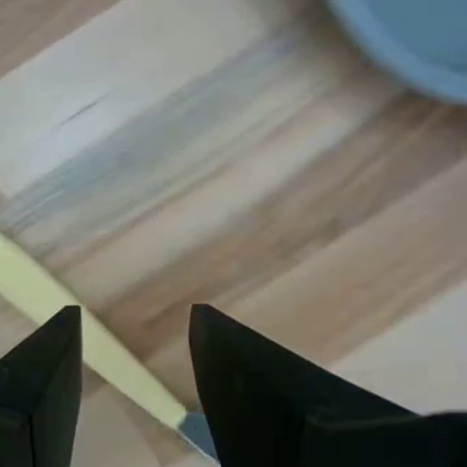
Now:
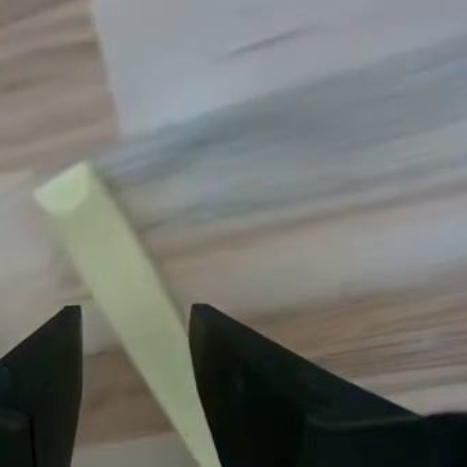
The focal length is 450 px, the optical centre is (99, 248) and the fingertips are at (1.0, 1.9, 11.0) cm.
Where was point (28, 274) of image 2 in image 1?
out of view
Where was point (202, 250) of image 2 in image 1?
[84, 259]
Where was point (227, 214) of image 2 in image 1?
[92, 229]
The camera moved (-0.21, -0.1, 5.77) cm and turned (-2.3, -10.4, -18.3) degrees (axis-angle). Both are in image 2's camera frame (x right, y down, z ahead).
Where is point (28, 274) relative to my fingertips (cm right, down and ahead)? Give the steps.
Same point in image 1: out of view, so can't triangulate
Depth ≈ 14.2 cm
Right of the camera = (x − centre x) × depth / focal length = (28 − 99) × 14.2 / 450 = -2.2 cm
Down from the camera = (y − centre y) × depth / focal length = (274 − 248) × 14.2 / 450 = 0.8 cm
From the fingertips = (right, down, depth) − fingertips = (-2.2, 0.8, 14.2) − (1.0, 1.9, 11.0) = (-3.2, -1.1, 3.2) cm
Between the fingers? no
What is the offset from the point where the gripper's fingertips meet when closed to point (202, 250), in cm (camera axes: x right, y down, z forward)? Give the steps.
Same point in image 1: (84, 259)
Lens distortion: small
With the camera's turn undone = (84, 259) rotated by (2.3, 10.4, 18.3) degrees = (165, 249)
Shift in x = 165 − 202 = -37 px
Pixels from centre = 165 − 99 = 66 px
Depth = (focal length × move right − pixels from centre × move ahead) / shift = (450 × (-0.21) − 66 × 5.77) / (-37) = (-94.5 − 380.82) / (-37) = -475.32 / (-37) = 12.8 cm
Right of the camera = (x − centre x) × depth / focal length = (202 − 99) × 12.8 / 450 = 2.9 cm
Down from the camera = (y − centre y) × depth / focal length = (250 − 248) × 12.8 / 450 = 0.1 cm
From the fingertips = (right, down, depth) − fingertips = (2.9, 0.1, 12.8) − (1.0, 1.9, 11.0) = (1.9, -1.8, 1.8) cm
Between the fingers? no
